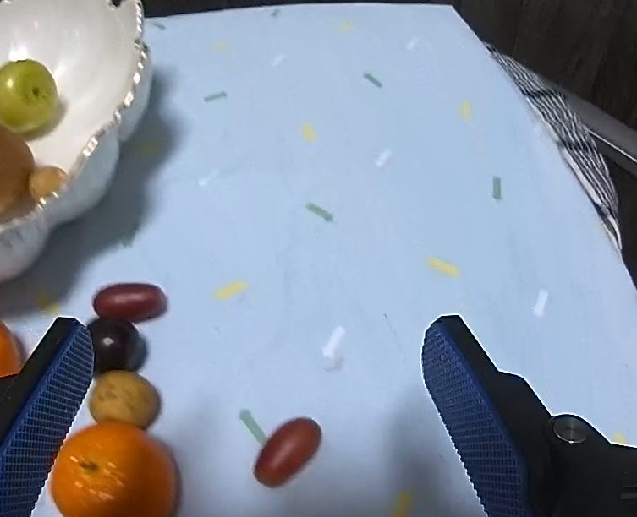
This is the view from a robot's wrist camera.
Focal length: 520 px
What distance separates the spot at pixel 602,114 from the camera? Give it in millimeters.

370 mm.

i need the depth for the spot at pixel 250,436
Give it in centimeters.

19.7 cm.

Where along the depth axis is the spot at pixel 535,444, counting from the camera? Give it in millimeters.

78 mm.

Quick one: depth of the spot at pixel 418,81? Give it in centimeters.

31.7 cm.

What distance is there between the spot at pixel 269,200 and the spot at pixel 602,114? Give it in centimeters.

29.1 cm.

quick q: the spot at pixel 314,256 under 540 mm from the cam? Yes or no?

Yes.

